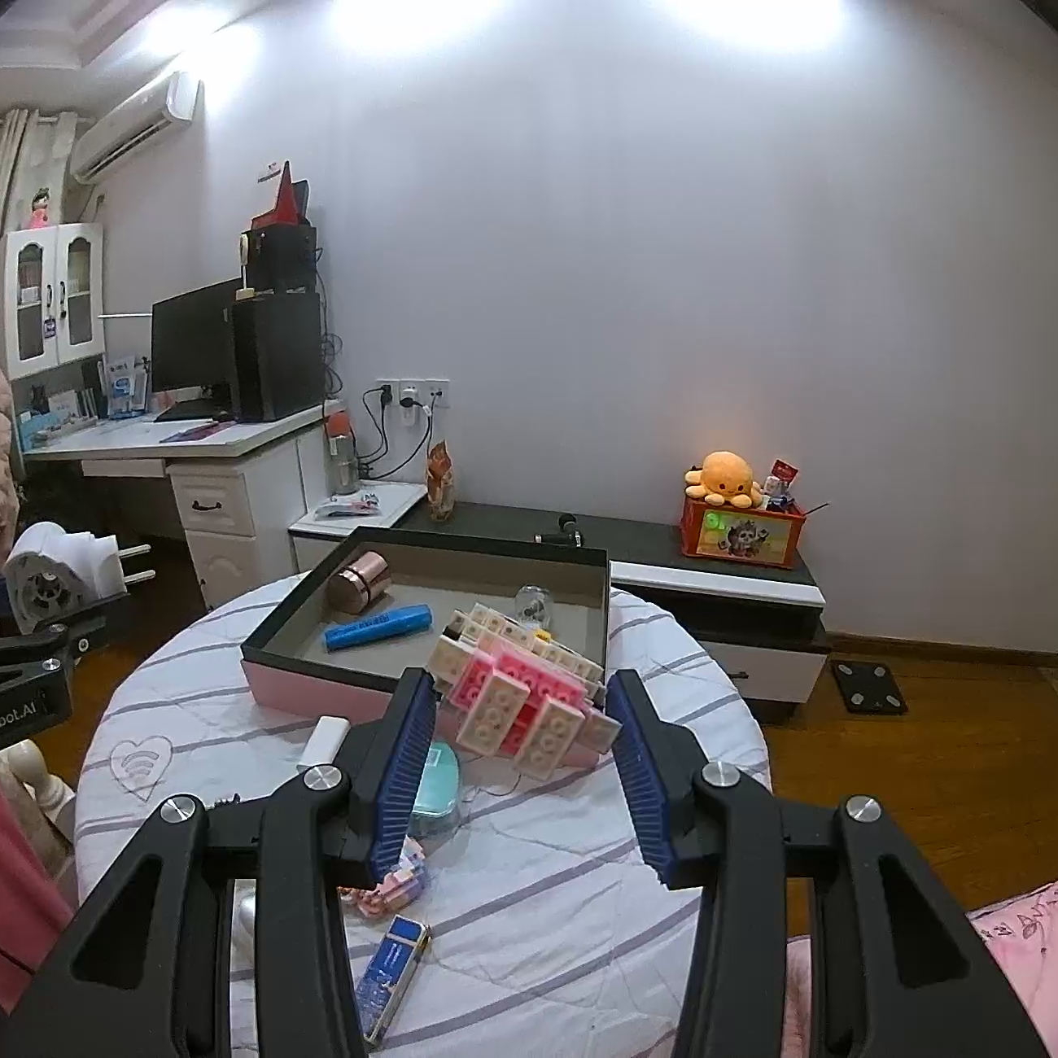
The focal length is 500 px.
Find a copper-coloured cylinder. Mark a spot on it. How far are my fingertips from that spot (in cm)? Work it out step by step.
Where the fingertips would meet: pixel (520, 696), depth ≈ 12.9 cm
Copper-coloured cylinder: pixel (360, 580), depth ≈ 48.2 cm
Ahead = object depth − fingertip depth = 48.2 − 12.9 = 35.3 cm
Right of the fingertips ≈ -15.5 cm
Down from the fingertips ≈ -1.4 cm
Distance = √(ahead² + right² + down²) = √(35.3² + (-15.5)² + (-1.4)²) = 38.6 cm
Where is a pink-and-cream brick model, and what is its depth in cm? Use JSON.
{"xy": [527, 701], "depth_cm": 10.6}
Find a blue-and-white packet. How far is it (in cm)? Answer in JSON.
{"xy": [389, 973], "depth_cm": 18.4}
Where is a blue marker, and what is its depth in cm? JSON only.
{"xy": [377, 627], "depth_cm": 45.1}
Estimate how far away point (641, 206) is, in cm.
110.8
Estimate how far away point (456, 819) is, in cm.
28.2
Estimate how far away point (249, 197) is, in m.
1.276
